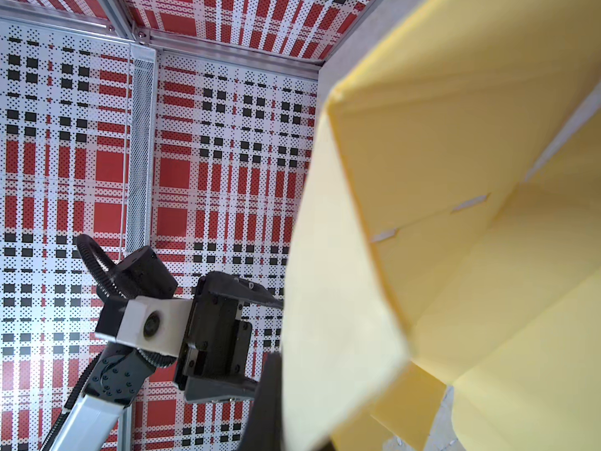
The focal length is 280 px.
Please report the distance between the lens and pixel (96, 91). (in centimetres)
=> The camera is 59.4 centimetres from pixel (96, 91).
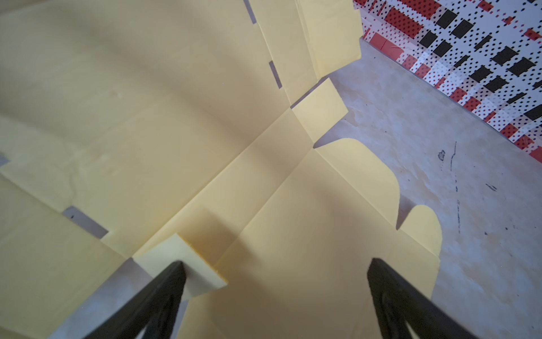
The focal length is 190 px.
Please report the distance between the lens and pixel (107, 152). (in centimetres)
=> The camera is 8.6 centimetres from pixel (107, 152).
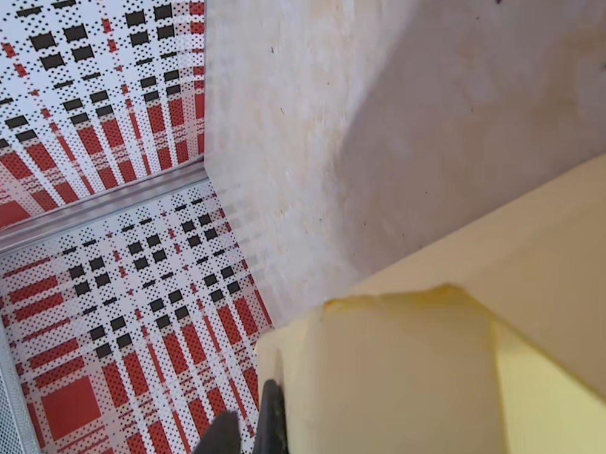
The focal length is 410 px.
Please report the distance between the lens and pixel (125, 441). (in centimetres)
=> The camera is 68.4 centimetres from pixel (125, 441).
